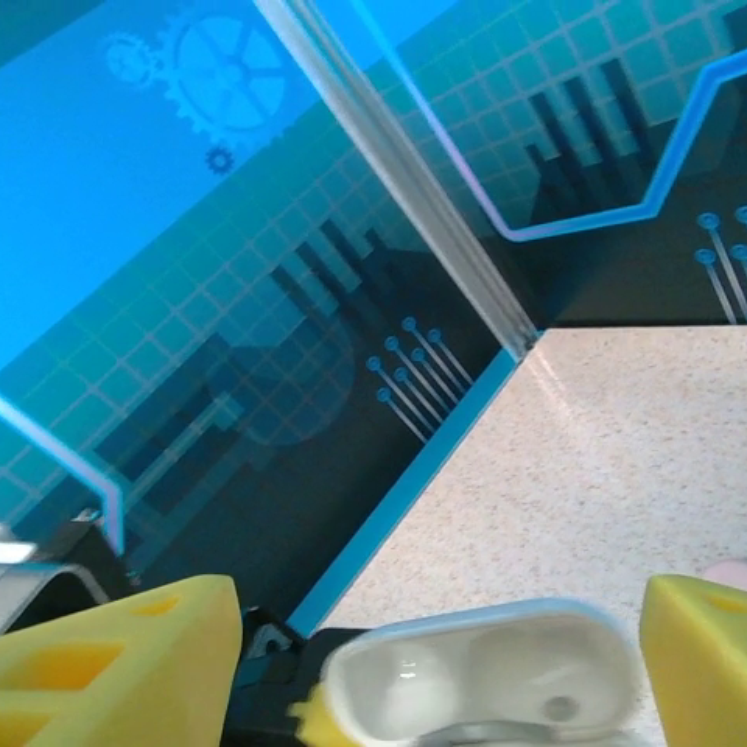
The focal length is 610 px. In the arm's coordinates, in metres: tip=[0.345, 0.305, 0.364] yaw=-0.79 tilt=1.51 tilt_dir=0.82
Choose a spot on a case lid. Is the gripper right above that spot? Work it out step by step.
Case lid: pixel (475, 674)
Spot straight below the gripper: (530, 697)
Error right in the picture ≈ -0.009 m
Error up in the picture ≈ 0.006 m
Picture right, in the arm's axes = (cos(yaw), sin(yaw)) = (cos(-0.79), sin(-0.79)) = (0.704, -0.710)
Picture up, in the arm's axes = (-sin(yaw), cos(yaw)) = (0.710, 0.704)
Move = error right · picture right + error up · picture up = -0.009 · (0.704, -0.710) + 0.006 · (0.710, 0.704) = (-0.002, 0.011) m
Target = tip + move = (0.345, 0.305) + (-0.002, 0.011) = (0.343, 0.316) m
Distance to move = √((-0.002)² + 0.011²) = 0.011 m
Lined up (within 0.02 m)? 0.011 < 0.02, so yes
